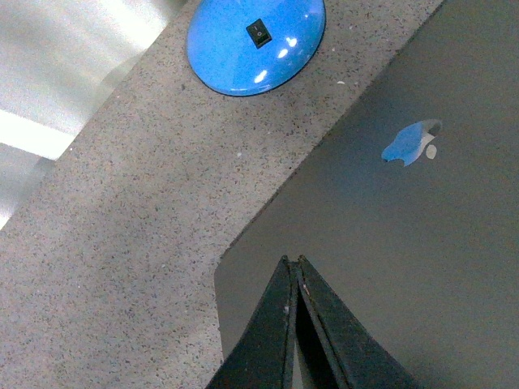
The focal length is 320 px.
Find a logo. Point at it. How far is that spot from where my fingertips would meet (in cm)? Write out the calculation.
Where the fingertips would meet: at (287, 267), depth: about 10.2 cm
Logo: at (411, 146), depth: about 23.7 cm
Ahead = object depth - fingertip depth = 23.7 - 10.2 = 13.5 cm
Right of the fingertips: about 10.3 cm
Down from the fingertips: about -6.1 cm
Distance = sqrt(ahead^2 + right^2 + down^2) = sqrt(13.5^2 + 10.3^2 + (-6.1)^2) = 18.0 cm
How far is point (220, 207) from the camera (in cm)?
28.9
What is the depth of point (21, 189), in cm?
38.0
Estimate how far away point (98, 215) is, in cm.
33.2
